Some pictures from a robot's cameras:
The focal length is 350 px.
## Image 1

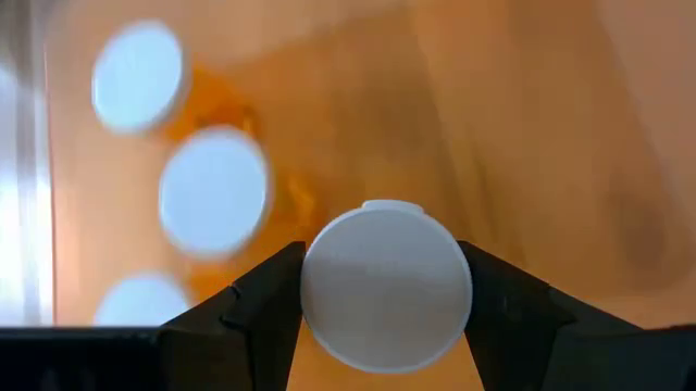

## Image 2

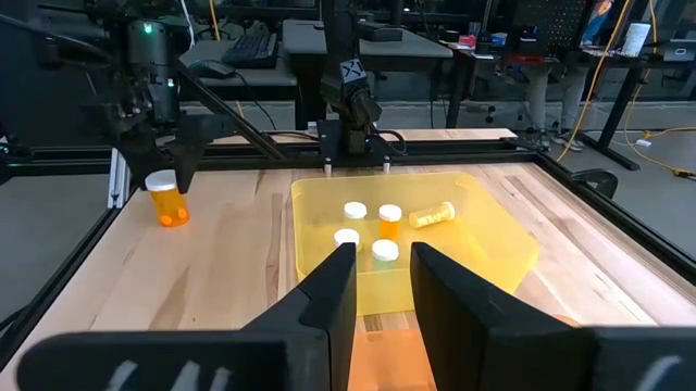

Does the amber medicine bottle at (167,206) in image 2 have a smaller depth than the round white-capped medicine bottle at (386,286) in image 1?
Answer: No.
